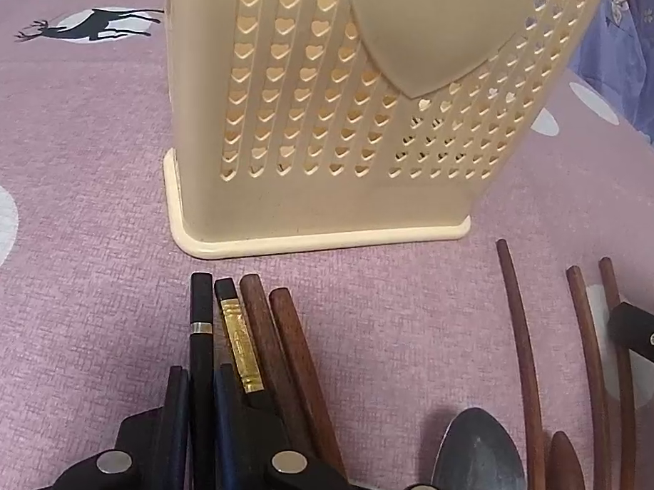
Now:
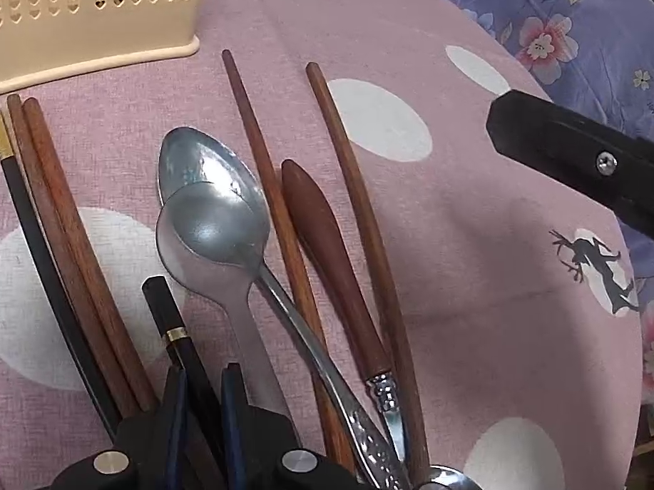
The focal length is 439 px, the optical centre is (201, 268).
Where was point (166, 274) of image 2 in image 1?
out of view
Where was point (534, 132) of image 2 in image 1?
moved
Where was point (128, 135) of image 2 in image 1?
[401, 368]
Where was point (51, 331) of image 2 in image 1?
out of view
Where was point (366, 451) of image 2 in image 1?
out of view
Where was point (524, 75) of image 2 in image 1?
out of view
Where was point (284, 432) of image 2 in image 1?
on the gripper
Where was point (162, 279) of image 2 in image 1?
out of view
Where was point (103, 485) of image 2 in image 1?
on the gripper
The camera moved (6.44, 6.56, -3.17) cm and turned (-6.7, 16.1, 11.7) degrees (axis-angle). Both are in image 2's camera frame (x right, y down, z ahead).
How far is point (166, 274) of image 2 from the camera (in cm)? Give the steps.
In image 1: out of view, so can't triangulate
Estimated depth ≈ 15.3 cm
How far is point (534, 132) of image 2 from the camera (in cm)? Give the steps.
In image 1: it moved, so can't triangulate
Estimated depth ≈ 8.4 cm
